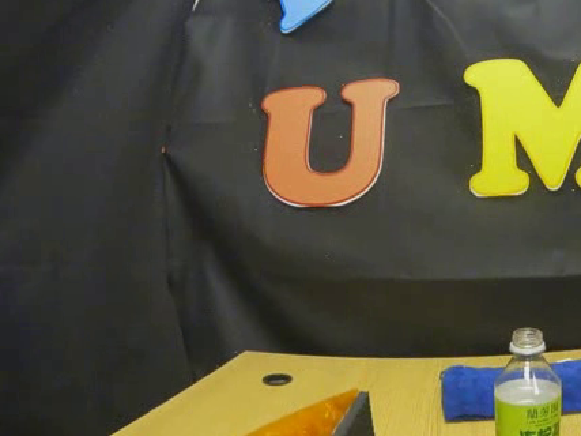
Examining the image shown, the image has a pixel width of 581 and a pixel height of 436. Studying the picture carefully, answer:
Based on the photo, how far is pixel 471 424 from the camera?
44.7cm

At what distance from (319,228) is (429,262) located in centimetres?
21.7

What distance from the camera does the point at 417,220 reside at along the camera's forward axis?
2.392 feet

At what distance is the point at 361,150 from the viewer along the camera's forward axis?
2.579ft

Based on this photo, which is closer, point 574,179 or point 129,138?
point 574,179

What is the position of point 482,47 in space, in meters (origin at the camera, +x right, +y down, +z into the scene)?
(0.335, -0.374, 0.696)

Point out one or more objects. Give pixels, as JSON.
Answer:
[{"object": "capped water bottle", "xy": [528, 413]}]

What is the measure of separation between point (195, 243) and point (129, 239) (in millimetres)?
152

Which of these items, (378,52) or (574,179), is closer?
(574,179)

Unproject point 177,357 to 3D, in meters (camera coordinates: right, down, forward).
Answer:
(-0.276, 0.334, 0.900)

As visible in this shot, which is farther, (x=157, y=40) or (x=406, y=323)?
(x=157, y=40)

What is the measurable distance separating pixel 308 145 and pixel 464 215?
0.340 metres

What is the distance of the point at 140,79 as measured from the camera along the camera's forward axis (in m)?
0.919

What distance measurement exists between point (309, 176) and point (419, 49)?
353 millimetres

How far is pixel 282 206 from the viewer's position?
843 mm

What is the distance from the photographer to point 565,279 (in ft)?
2.017

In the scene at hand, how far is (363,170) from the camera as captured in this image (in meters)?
0.779

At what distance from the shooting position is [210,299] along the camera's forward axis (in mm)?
935
